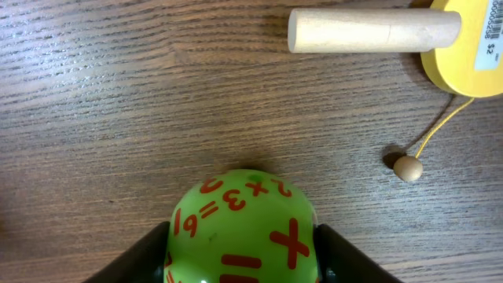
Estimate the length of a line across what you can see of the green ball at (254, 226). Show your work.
True span ≈ 4.8 cm
Edge pixels: (170, 226), (313, 226)
Span in pixels = 313 − 170 = 143 px
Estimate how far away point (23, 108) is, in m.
0.113
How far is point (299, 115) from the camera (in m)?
0.114
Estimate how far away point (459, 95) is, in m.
0.104
